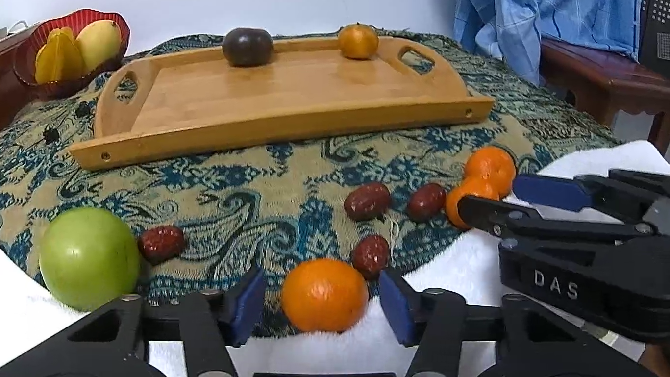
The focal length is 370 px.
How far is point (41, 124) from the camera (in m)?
0.362
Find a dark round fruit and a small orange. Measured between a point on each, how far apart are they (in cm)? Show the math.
Dark round fruit: pixel (247, 46), depth: about 41.9 cm
Small orange: pixel (358, 42), depth: about 43.9 cm
Offset across the image: about 13.7 cm
Depth offset = 43.9 - 41.9 = 2.0 cm
Straight-line distance = sqrt(offset across the image^2 + depth offset^2) = sqrt(13.7^2 + 2.0^2) = 13.8 cm
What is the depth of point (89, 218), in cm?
16.1
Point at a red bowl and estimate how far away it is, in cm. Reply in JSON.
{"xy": [76, 48], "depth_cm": 42.4}
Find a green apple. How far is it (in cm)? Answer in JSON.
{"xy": [90, 259], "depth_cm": 14.9}
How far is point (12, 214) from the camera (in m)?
0.221
